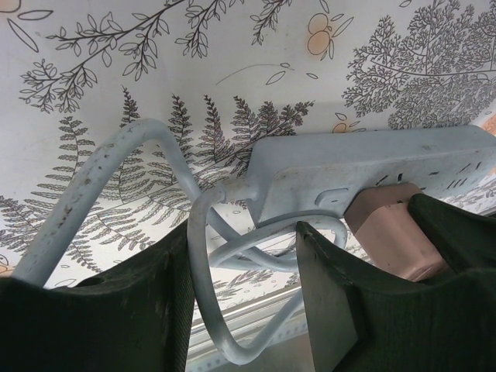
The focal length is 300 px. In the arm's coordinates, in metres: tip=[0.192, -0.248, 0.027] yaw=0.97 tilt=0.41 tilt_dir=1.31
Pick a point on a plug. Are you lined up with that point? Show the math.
Plug: at (387, 232)
Where the gripper would land: (247, 224)
Offset right in the picture ≈ 0.060 m
Offset up in the picture ≈ 0.001 m
Picture right, in the arm's axes = (cos(yaw), sin(yaw)) = (cos(0.97), sin(0.97)) = (0.565, 0.825)
Picture up, in the arm's axes = (-sin(yaw), cos(yaw)) = (-0.825, 0.565)
Move = offset right × picture right + offset up × picture up = 0.060 × (0.565, 0.825) + 0.001 × (-0.825, 0.565) = (0.033, 0.050) m
Target = tip + move = (0.192, -0.248) + (0.033, 0.050) = (0.225, -0.198) m
Distance to move = √(0.033² + 0.050²) = 0.060 m
Lined up (within 0.02 m)? 0.060 ≥ 0.02, so no
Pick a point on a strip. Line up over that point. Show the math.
Strip: at (372, 167)
Where the gripper would land: (247, 224)
Offset right in the picture ≈ 0.063 m
Offset up in the picture ≈ 0.021 m
Picture right, in the arm's axes = (cos(yaw), sin(yaw)) = (cos(0.97), sin(0.97)) = (0.565, 0.825)
Picture up, in the arm's axes = (-sin(yaw), cos(yaw)) = (-0.825, 0.565)
Move = offset right × picture right + offset up × picture up = 0.063 × (0.565, 0.825) + 0.021 × (-0.825, 0.565) = (0.018, 0.064) m
Target = tip + move = (0.192, -0.248) + (0.018, 0.064) = (0.210, -0.184) m
Distance to move = √(0.018² + 0.064²) = 0.066 m
Lined up to begin with (within 0.02 m)? 0.066 ≥ 0.02, so no
